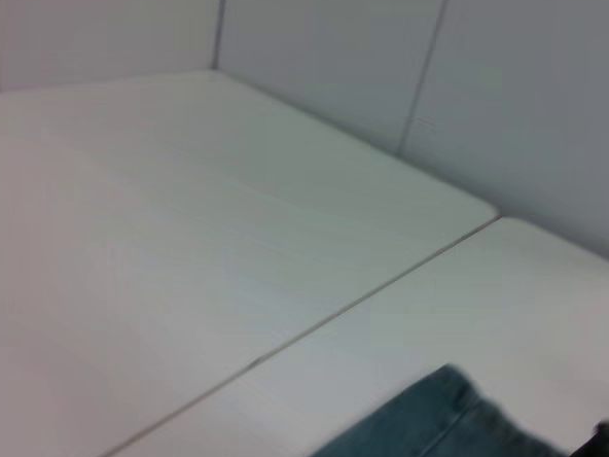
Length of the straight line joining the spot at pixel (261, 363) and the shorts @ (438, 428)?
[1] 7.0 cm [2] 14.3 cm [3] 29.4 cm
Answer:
2
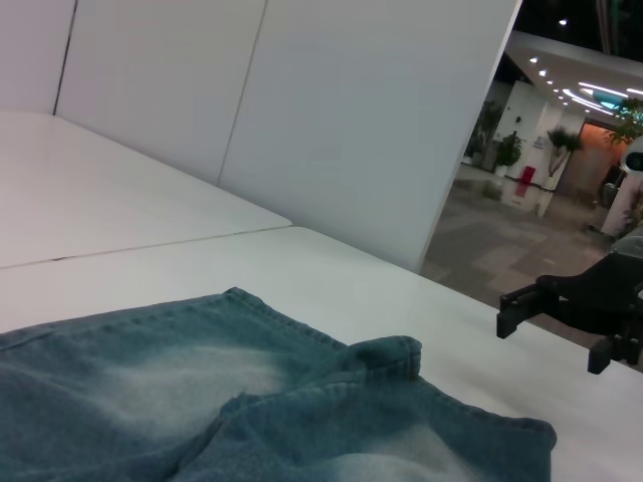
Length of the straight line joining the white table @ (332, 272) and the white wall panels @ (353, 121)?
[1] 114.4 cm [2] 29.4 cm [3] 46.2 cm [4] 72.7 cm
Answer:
2
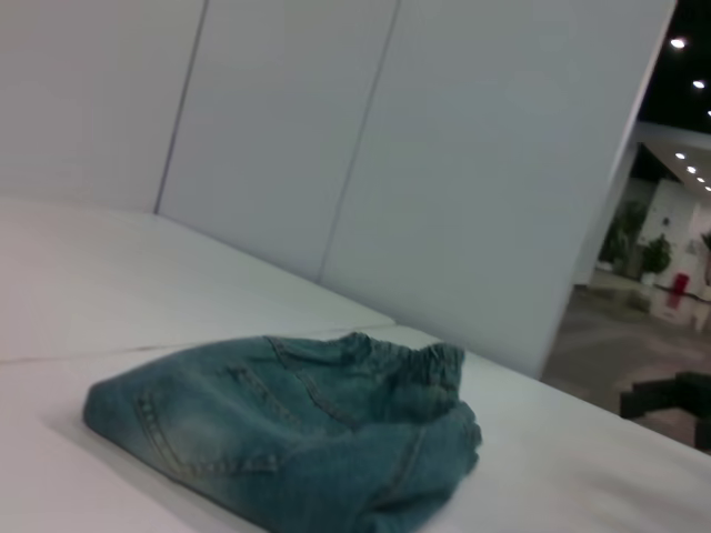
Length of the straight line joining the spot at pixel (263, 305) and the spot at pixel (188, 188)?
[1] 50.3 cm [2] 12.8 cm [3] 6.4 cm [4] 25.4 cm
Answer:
1
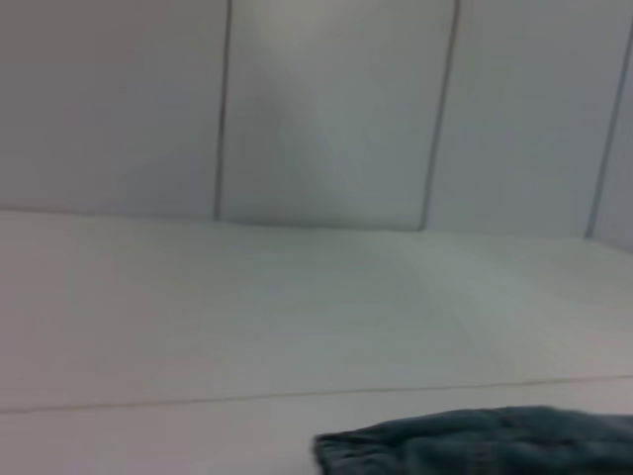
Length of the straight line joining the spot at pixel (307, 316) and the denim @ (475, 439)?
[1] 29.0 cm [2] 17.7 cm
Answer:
1
